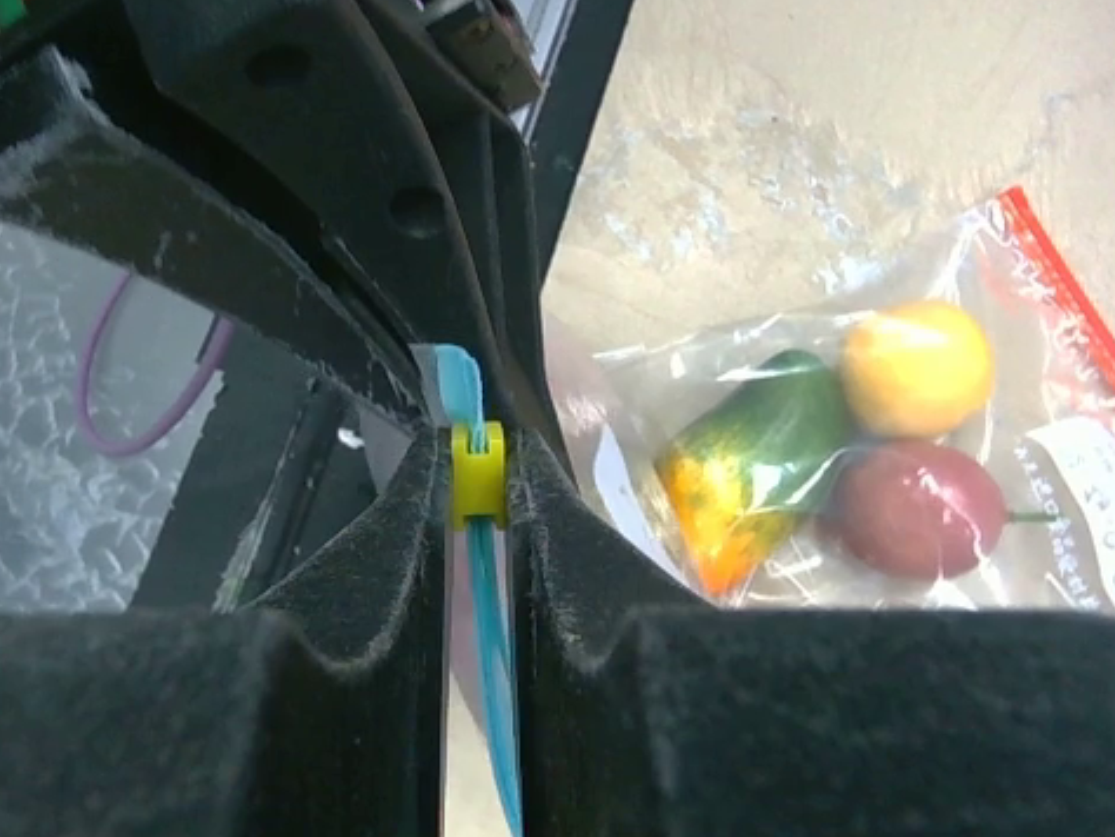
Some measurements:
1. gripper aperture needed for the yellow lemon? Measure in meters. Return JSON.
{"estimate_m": 0.065}
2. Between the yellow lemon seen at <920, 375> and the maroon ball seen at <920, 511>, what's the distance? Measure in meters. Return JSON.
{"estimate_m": 0.057}
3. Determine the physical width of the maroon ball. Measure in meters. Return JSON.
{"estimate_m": 0.066}
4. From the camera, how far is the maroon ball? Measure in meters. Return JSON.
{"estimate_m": 0.374}
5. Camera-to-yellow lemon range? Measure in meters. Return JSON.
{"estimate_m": 0.386}
